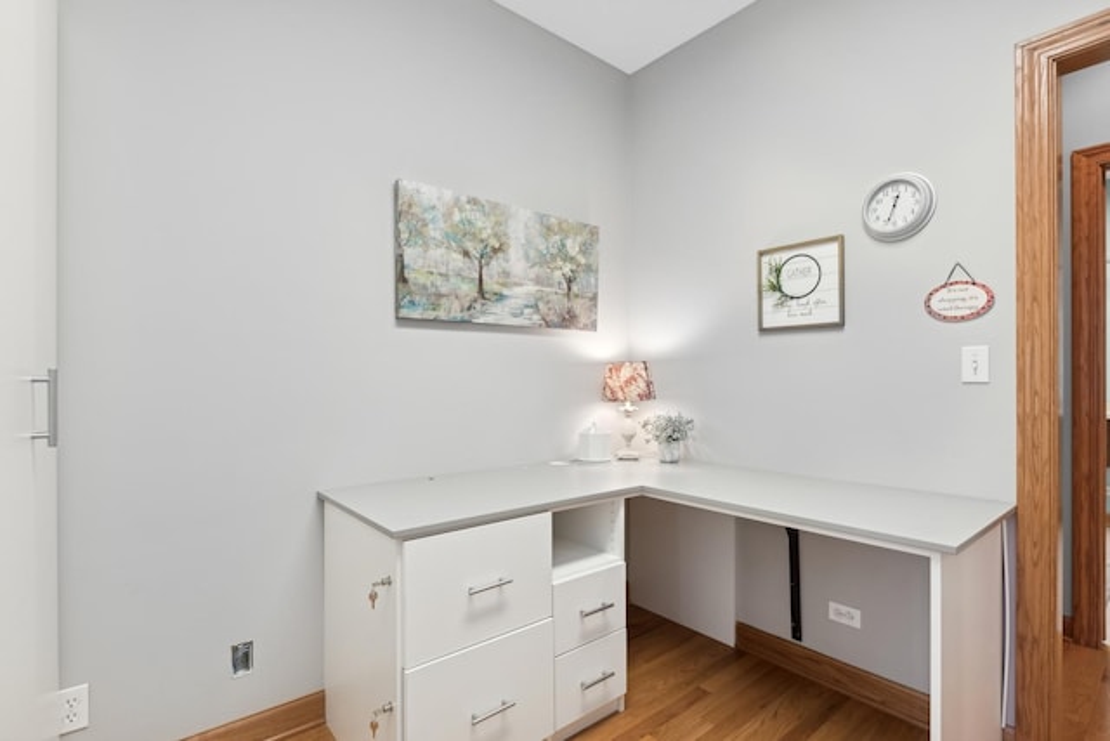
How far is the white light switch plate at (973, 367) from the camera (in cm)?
162.4
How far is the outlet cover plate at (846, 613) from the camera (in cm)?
193.8
